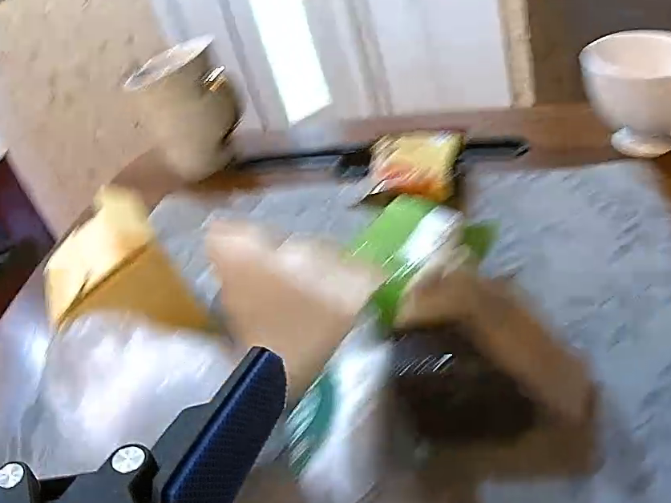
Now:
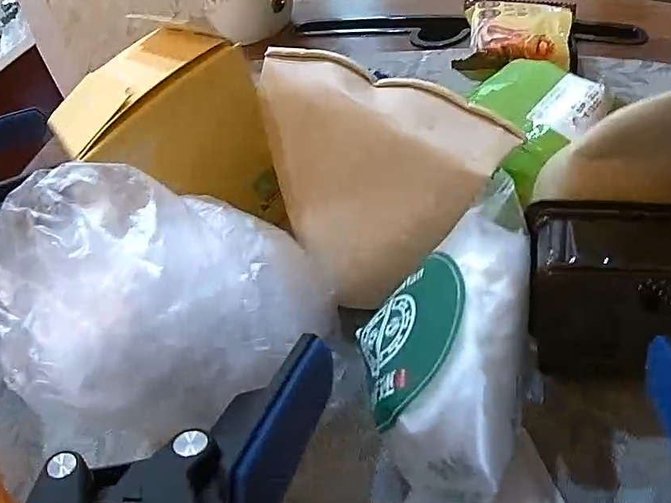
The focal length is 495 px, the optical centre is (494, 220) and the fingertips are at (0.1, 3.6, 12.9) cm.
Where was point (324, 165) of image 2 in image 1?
[252, 308]
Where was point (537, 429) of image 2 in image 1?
[423, 480]
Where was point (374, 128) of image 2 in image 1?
[281, 281]
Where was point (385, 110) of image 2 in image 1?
[287, 268]
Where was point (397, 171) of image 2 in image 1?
[299, 312]
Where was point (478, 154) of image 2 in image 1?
[349, 300]
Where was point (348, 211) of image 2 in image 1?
[273, 340]
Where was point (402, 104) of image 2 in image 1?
[299, 264]
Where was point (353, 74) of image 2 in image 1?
[263, 241]
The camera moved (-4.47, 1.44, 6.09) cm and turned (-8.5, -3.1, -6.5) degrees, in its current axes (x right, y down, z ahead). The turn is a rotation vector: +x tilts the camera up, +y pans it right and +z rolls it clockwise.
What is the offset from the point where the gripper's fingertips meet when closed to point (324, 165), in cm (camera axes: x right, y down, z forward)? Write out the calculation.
Same point in image 1: (252, 308)
Lens distortion: too large to triangulate
Depth by eye ≈ 15.9 cm
Right of the camera ≈ -5.7 cm
Down from the camera ≈ -1.9 cm
Offset = (right, down, depth) - fingertips = (-5.7, -1.9, 15.9) - (0.1, 3.6, 12.9) = (-5.8, -5.5, 3.0) cm
Between the fingers? no
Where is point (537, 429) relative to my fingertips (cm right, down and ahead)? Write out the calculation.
Same point in image 1: (423, 480)
Lens distortion: too large to triangulate
Depth by eye ≈ 14.1 cm
Right of the camera ≈ 1.3 cm
Down from the camera ≈ 6.4 cm
Offset = (right, down, depth) - fingertips = (1.3, 6.4, 14.1) - (0.1, 3.6, 12.9) = (1.2, 2.8, 1.2) cm
Between the fingers? no
